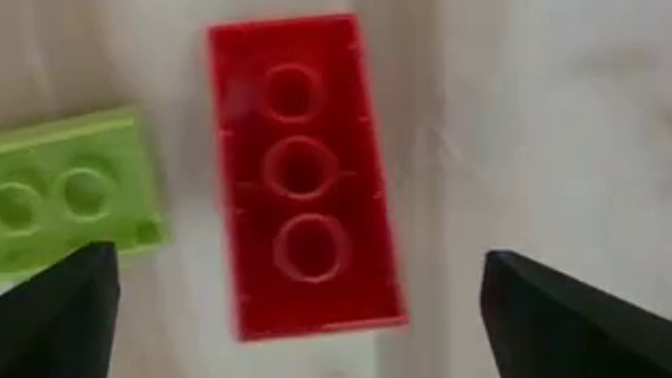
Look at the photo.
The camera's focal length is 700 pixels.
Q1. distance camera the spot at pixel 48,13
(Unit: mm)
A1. 143

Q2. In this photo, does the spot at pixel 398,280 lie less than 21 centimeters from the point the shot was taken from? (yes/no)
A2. yes

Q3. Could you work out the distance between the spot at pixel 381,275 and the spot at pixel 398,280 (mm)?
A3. 3

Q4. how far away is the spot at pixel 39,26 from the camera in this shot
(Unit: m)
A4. 0.144

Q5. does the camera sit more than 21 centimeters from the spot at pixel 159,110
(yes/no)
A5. no

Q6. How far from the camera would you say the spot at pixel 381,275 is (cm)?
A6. 13.7

